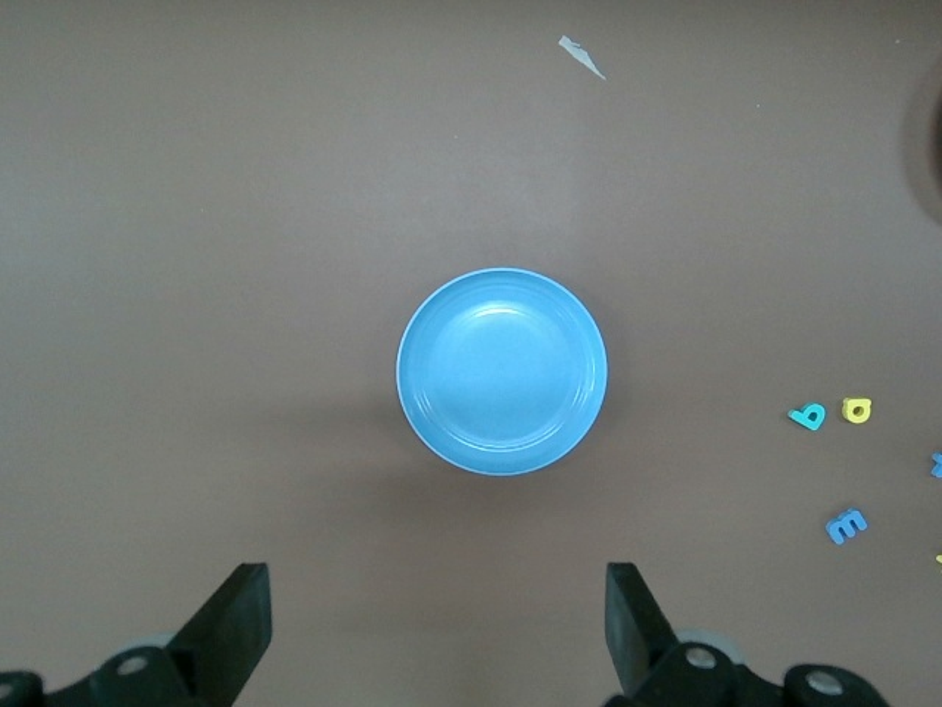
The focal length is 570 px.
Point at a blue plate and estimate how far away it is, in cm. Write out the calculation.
Location: (502, 368)
Endpoints: (398, 371), (607, 371)
Apparent size = 607 - 398 = 209 px
Physical size ≈ 19.6 cm
Distance from the camera = focal length × physical size / apparent size = 570 × 19.6 / 209 = 53.5 cm
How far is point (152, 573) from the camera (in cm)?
57.9
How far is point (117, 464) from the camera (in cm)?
56.4
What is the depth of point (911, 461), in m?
0.581
